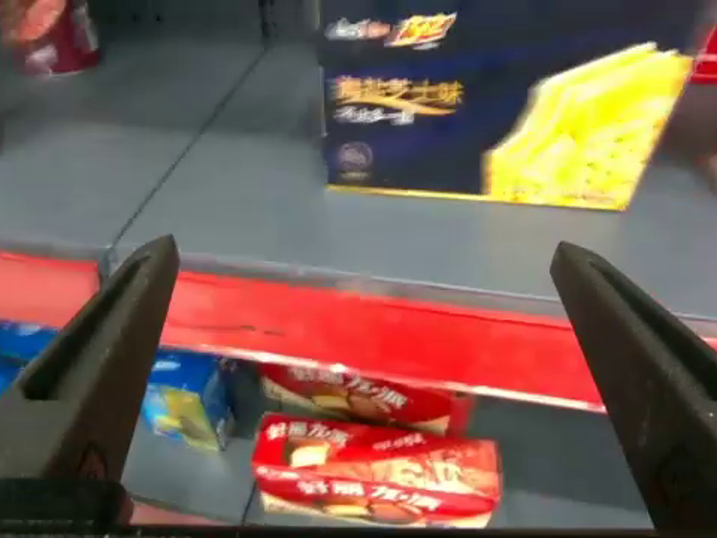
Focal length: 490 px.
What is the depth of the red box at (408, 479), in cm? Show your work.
True size ≈ 24.6 cm
Opposite edges: (253, 460), (500, 491)
Size in pixels = √((500 - 253)² + (491 - 460)²) = 249 px
Depth = focal length × true size / size in pixels = 490 × 24.6 / 249 = 48.4 cm
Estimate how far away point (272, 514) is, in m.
0.55
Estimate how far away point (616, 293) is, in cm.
10.3
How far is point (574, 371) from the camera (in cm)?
21.9
